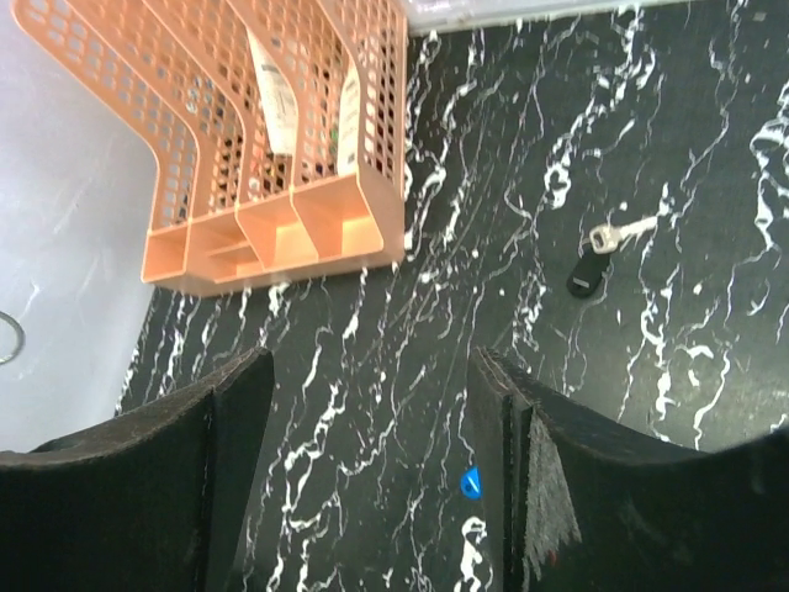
Q1. If this photo were flipped top-to-bottom, on which side of centre would the organizer at <244, 216> be: right or left?
A1. left

Q2. In a left-to-right scan of the image, is the silver key at <607, 237> met before or after the midpoint?
A2. after

